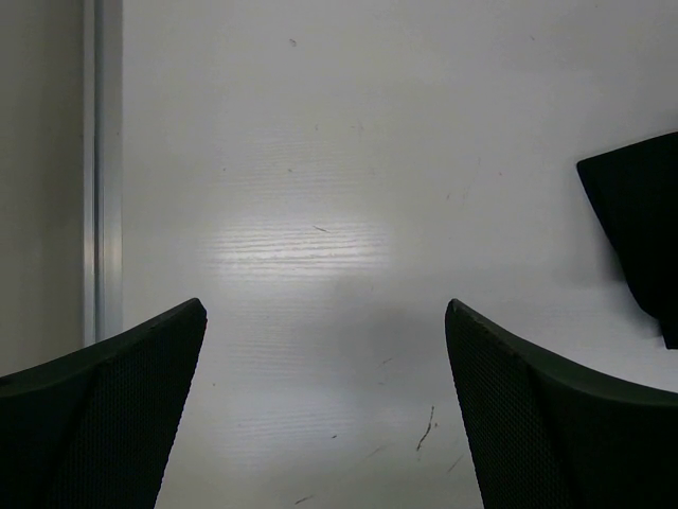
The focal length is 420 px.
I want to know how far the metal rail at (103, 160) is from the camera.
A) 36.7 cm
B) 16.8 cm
A)
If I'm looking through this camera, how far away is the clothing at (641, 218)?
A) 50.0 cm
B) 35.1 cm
B)
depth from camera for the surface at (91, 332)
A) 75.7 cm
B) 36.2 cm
B)
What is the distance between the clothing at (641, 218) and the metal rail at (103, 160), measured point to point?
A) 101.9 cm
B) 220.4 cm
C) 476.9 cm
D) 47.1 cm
D)
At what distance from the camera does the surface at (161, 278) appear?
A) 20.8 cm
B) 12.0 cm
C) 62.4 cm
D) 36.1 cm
D)
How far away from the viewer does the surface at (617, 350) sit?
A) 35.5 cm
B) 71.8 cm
A)
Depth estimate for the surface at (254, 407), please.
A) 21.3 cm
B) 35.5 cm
B)
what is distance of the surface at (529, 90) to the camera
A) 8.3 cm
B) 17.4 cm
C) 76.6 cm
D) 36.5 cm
D)
